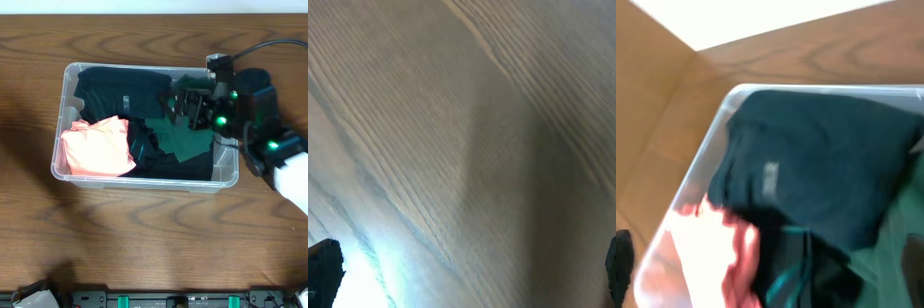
Prompt: Estimate depth: point column 552, row 192.
a. 12.1 inches b. 22.8 inches
Response: a. 12.1 inches

Prompt: Point column 324, row 173 to point column 413, row 179, how far?
a. 1.7 inches b. 2.5 inches c. 5.1 inches d. 3.6 inches
Response: d. 3.6 inches

Prompt: Estimate how far from the lens point column 324, row 173 is.
a. 16.5 inches b. 11.4 inches c. 23.9 inches d. 7.9 inches
Response: b. 11.4 inches

Prompt: How far into the scene is point column 383, row 160, counting from the camera?
a. 11.7 inches b. 22.6 inches
Response: a. 11.7 inches

Prompt: Point column 333, row 230 is it farther from camera than point column 418, row 19?
a. Yes b. No
Response: b. No

